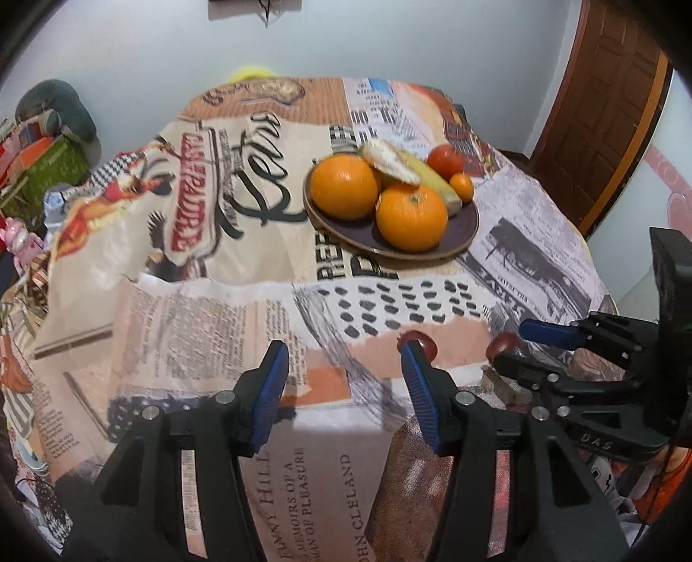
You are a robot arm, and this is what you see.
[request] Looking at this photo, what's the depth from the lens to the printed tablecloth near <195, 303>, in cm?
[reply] 18.1
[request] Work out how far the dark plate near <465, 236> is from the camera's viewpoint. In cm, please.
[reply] 24.7
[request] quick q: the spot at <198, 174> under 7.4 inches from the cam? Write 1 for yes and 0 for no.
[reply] 0
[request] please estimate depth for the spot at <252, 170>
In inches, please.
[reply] 11.4
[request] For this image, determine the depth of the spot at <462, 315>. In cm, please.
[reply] 20.1
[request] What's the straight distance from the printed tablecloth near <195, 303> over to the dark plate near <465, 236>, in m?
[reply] 0.253
